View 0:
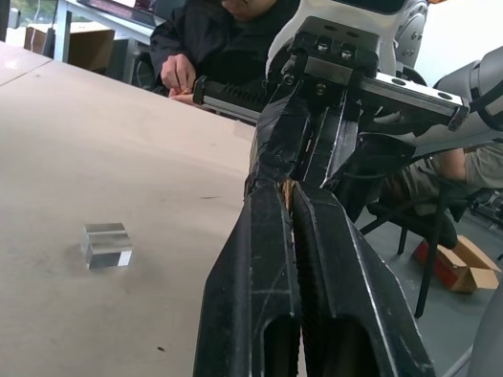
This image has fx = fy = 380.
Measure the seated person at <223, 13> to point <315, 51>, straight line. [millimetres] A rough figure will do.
~823mm
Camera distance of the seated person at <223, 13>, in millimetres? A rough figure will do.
~886mm
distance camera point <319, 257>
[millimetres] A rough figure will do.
~65mm
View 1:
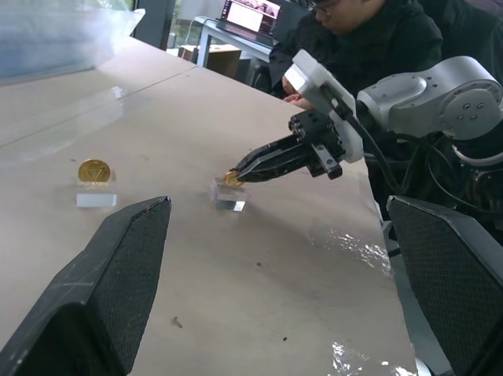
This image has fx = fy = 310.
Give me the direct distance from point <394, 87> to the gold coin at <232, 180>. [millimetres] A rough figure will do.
~172mm
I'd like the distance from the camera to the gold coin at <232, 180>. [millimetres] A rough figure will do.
~302mm
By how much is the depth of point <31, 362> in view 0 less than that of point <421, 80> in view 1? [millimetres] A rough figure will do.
80mm
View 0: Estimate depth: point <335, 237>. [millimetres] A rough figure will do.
~69mm
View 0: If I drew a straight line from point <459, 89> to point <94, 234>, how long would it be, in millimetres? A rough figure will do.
~310mm
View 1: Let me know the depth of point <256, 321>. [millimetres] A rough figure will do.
~204mm
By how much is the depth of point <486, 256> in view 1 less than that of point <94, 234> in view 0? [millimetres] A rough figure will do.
206mm
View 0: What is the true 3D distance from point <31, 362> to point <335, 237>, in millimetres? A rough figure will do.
~194mm
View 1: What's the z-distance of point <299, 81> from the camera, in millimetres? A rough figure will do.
~253mm
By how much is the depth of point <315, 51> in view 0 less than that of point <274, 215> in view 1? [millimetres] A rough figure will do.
159mm
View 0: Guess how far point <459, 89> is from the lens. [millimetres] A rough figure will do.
~310mm
